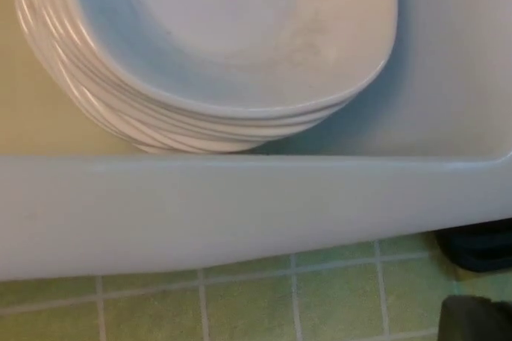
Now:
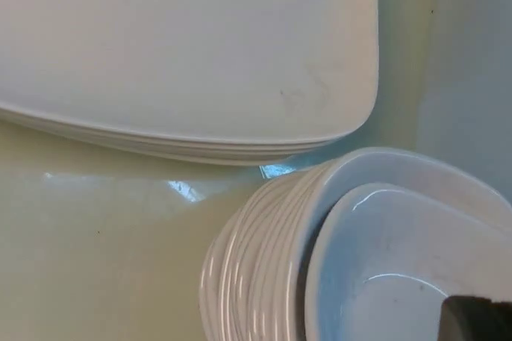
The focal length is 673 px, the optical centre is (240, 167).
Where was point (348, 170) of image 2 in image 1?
out of view
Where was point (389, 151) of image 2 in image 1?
out of view
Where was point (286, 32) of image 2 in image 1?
out of view
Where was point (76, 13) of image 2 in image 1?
out of view
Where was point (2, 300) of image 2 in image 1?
out of view
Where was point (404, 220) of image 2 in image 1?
out of view
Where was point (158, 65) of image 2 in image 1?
out of view
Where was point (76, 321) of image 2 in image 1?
out of view
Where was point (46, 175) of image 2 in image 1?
out of view
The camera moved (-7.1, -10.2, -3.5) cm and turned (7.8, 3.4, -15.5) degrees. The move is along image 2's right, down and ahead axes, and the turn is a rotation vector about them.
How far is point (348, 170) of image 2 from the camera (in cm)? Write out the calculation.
In image 1: out of view, so can't triangulate
Depth by eye ≈ 27.1 cm
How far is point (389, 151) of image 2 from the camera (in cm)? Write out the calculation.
In image 1: out of view, so can't triangulate
Depth by eye ≈ 28.3 cm
